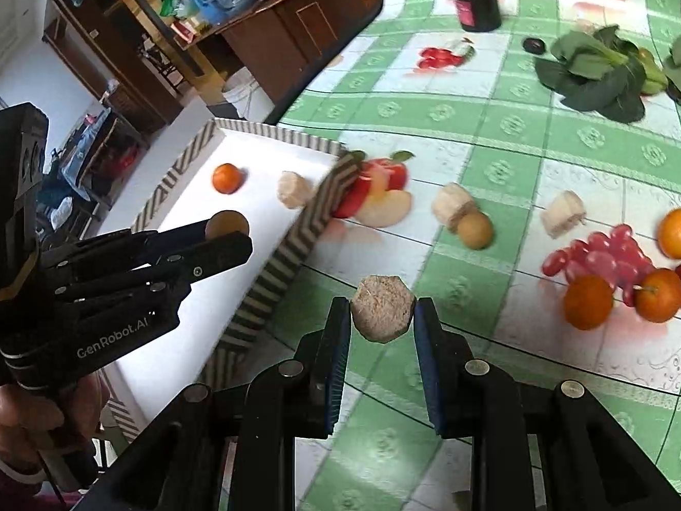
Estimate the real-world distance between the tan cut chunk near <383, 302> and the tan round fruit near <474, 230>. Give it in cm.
about 9.3 centimetres
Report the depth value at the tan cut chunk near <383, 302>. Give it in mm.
about 120 millimetres
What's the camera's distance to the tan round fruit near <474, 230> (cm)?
about 18.7 centimetres
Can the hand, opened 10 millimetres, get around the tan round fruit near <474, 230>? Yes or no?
no
